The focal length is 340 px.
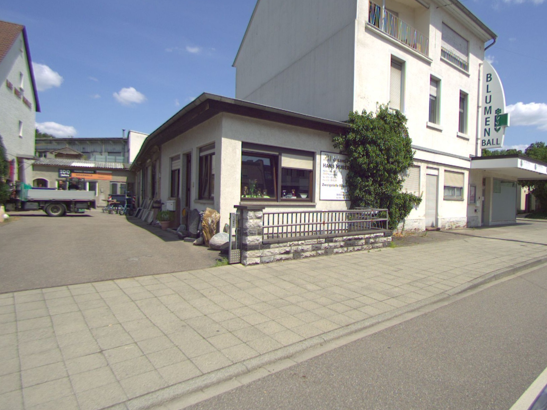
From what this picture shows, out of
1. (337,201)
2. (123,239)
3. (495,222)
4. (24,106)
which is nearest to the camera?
(123,239)

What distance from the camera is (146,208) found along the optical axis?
18180mm

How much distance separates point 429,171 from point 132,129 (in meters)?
31.4

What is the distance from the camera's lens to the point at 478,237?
1317 centimetres

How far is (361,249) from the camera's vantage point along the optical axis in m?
8.86

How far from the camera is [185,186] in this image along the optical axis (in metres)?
11.7

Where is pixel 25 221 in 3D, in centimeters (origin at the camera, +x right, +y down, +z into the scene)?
(-922, 58, 1337)

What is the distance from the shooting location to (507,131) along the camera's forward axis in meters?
16.8

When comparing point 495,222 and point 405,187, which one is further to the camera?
point 495,222

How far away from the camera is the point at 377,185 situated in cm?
1166

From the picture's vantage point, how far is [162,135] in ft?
40.9

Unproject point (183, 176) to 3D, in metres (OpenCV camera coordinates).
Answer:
(-3.02, -0.94, 11.70)

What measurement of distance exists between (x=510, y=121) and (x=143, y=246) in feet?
58.2

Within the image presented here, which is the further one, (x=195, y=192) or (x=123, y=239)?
(x=195, y=192)

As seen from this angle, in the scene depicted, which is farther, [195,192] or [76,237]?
[195,192]

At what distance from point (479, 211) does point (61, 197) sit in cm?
2134

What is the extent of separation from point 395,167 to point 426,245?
308cm

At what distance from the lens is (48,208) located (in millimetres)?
16853

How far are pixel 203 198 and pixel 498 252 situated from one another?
8.38 metres

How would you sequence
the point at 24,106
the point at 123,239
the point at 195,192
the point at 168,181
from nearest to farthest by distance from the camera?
the point at 123,239
the point at 195,192
the point at 168,181
the point at 24,106

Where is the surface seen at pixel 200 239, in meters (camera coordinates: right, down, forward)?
(-1.81, 0.83, 8.74)

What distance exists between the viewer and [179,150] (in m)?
12.0

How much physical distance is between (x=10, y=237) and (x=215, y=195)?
5382 mm
